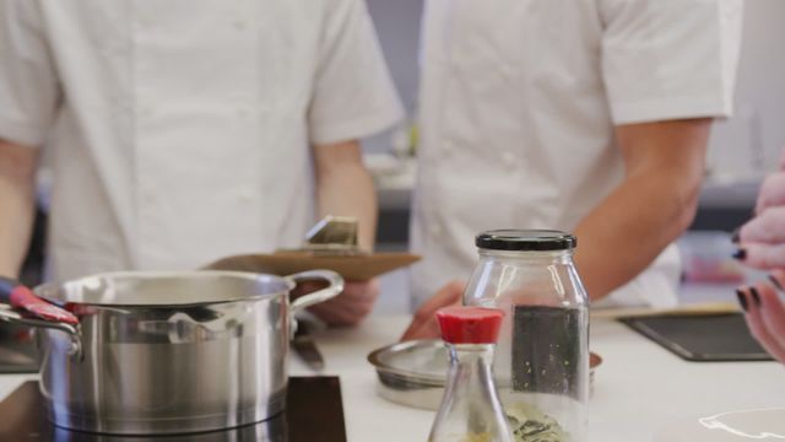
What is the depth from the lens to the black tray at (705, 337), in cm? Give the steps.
Edge pixels: (618, 319), (772, 359)
Real size across the view ~ 16.2 cm
Size in pixels = sqrt((772 - 618)**2 + (359 - 319)**2) = 159 px
Focal length ~ 1650 px
Distance = focal length * real size / size in pixels = 1650 * 16.2 / 159 = 168.1 cm
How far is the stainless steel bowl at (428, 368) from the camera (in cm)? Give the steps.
Edge pixels: (369, 362), (601, 362)
Real size across the view ~ 19.5 cm
Size in pixels = 601 - 369 = 232 px
Distance = focal length * real size / size in pixels = 1650 * 19.5 / 232 = 138.7 cm
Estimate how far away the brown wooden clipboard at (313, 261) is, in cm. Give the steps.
Edge pixels: (209, 264), (403, 268)
Real size across the view ~ 18.3 cm
Size in pixels = sqrt((403 - 209)**2 + (268 - 264)**2) = 194 px
Distance = focal length * real size / size in pixels = 1650 * 18.3 / 194 = 155.6 cm
